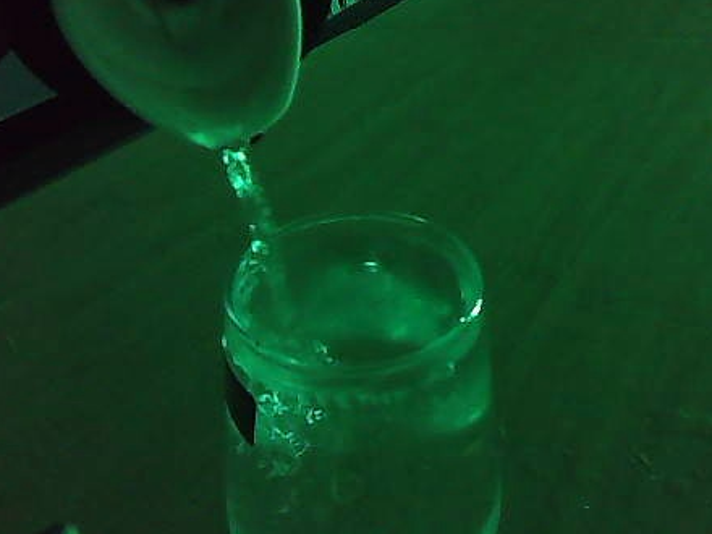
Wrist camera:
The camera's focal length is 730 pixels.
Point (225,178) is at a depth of 64.6 cm.
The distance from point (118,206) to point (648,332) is 42.1 cm.
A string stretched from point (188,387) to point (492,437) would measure 18.5 cm.
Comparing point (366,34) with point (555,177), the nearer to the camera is point (555,177).
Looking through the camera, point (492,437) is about 40.7 cm away.
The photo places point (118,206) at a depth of 62.0 cm.
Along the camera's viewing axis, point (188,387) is 45.8 cm out.
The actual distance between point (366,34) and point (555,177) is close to 37.3 cm.
